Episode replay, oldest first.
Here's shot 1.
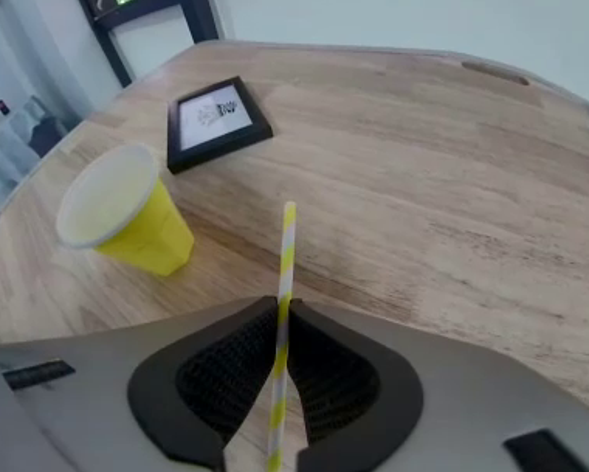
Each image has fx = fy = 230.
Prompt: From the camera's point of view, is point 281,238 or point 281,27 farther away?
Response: Point 281,27.

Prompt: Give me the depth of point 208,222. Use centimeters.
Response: Approximately 17.9 cm.

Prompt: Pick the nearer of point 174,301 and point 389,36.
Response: Point 174,301.

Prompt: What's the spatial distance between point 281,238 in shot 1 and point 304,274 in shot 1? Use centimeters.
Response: Approximately 3.0 cm.

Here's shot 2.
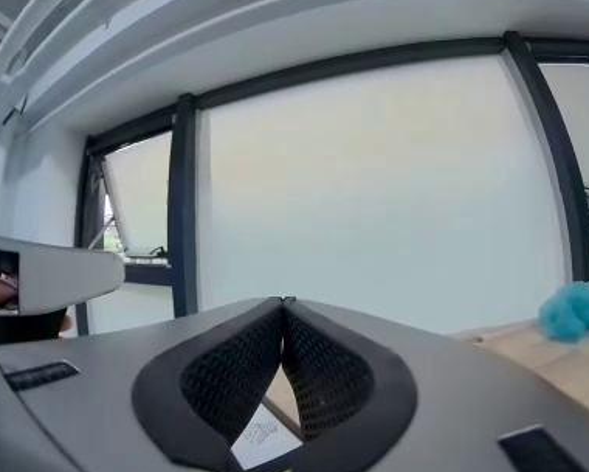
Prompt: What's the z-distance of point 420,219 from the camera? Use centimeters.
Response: Approximately 77.5 cm.

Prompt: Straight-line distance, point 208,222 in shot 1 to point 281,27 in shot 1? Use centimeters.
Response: Approximately 79.1 cm.

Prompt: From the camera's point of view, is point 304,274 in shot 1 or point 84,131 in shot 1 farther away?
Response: Point 84,131 in shot 1.

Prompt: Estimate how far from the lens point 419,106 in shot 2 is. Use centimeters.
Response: Approximately 75.7 cm.

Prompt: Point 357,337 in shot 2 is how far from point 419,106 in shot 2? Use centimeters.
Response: Approximately 97.7 cm.

